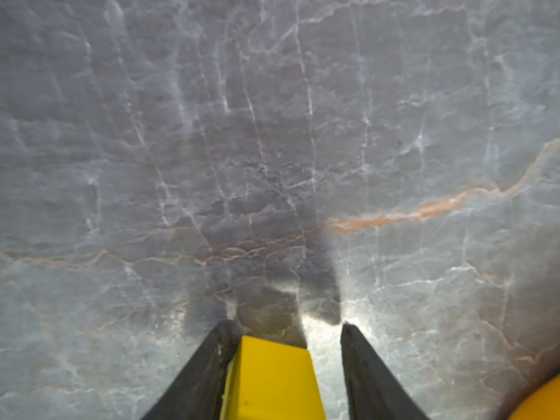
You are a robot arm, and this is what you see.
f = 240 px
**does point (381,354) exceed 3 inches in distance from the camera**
yes

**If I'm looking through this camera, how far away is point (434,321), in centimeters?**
10.9 centimeters

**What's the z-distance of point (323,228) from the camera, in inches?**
3.5 inches

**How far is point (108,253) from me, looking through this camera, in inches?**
3.3 inches

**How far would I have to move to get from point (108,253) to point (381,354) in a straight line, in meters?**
0.121 meters

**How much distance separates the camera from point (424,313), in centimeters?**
10.7 centimeters

